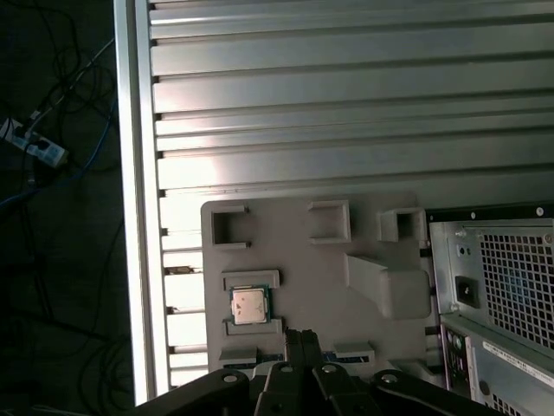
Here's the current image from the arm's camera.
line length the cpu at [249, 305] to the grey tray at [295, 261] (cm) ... 6.2
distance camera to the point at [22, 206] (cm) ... 117.0
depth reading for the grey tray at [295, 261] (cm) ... 34.2
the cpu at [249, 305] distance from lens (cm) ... 32.7
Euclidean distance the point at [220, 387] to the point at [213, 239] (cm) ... 21.2
